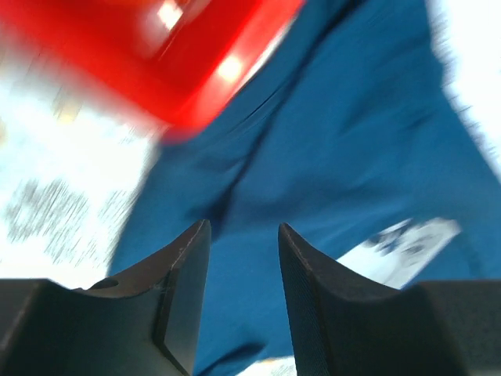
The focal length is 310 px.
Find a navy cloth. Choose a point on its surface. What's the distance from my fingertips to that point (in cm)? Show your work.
Where the fingertips would meet: at (241, 228), depth ≈ 14.9 cm
Navy cloth: at (343, 144), depth ≈ 24.9 cm
Ahead = object depth − fingertip depth = 24.9 − 14.9 = 10.0 cm
Right of the fingertips ≈ 8.2 cm
Down from the fingertips ≈ -5.6 cm
Straight-line distance = √(ahead² + right² + down²) = √(10.0² + 8.2² + (-5.6)²) = 14.1 cm
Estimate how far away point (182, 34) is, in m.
0.161
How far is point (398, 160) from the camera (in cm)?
27.5
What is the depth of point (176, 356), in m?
0.081
